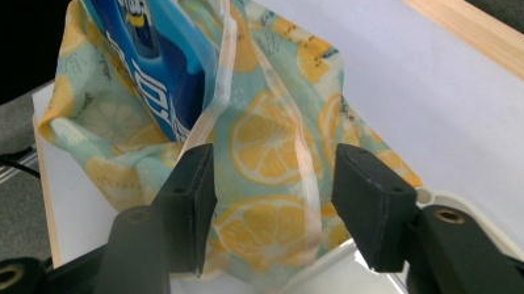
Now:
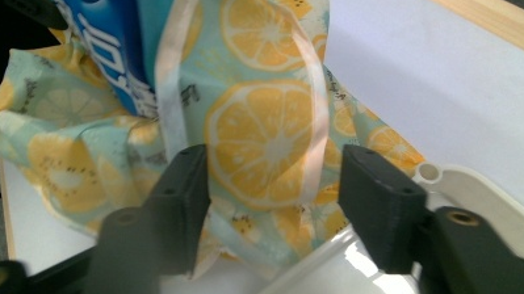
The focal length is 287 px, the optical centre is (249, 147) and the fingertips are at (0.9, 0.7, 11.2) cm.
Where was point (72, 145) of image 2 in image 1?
[128, 173]
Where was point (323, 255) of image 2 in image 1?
[326, 263]
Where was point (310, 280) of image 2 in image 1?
[312, 283]
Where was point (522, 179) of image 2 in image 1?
[509, 206]
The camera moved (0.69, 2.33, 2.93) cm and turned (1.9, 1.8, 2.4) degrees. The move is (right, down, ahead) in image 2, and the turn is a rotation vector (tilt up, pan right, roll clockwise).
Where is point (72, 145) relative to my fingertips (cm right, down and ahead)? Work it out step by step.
Same point in image 1: (128, 173)
Lens distortion: small
With the camera's turn undone = (128, 173) rotated by (-1.9, -1.8, -2.4) degrees = (118, 188)
Parallax in x = 118 - 72 = 46 px
Pixels from centre = 118 - 249 = -131 px
Depth = (focal length · move right - pixels from centre · move ahead) / parallax = (287 · 0.69 - (-131) · 2.93) / 46 = (198.03 - (-383.83)) / 46 = 581.86 / 46 = 12.6 cm
Right of the camera = (x - centre x) · depth / focal length = (72 - 249) · 12.6 / 287 = -7.8 cm
Down from the camera = (y - centre y) · depth / focal length = (145 - 147) · 12.6 / 287 = -0.1 cm
From the fingertips = (right, down, depth) - fingertips = (-7.8, -0.1, 12.6) - (0.9, 0.7, 11.2) = (-8.7, -0.8, 1.4) cm
Between the fingers? no
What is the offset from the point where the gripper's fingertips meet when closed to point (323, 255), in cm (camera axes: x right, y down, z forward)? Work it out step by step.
Same point in image 1: (326, 263)
Lens distortion: small
With the camera's turn undone = (326, 263) rotated by (-1.9, -1.8, -2.4) degrees = (322, 270)
Parallax in y = 270 - 255 = 15 px
Pixels from centre = 270 - 147 = 123 px
Depth = (focal length · move down - pixels from centre · move ahead) / parallax = (287 · 2.33 - 123 · 2.93) / 15 = (668.71 - 360.39) / 15 = 308.32 / 15 = 20.6 cm
Right of the camera = (x - centre x) · depth / focal length = (323 - 249) · 20.6 / 287 = 5.3 cm
Down from the camera = (y - centre y) · depth / focal length = (255 - 147) · 20.6 / 287 = 7.8 cm
From the fingertips = (right, down, depth) - fingertips = (5.3, 7.8, 20.6) - (0.9, 0.7, 11.2) = (4.4, 7.1, 9.4) cm
Between the fingers? no
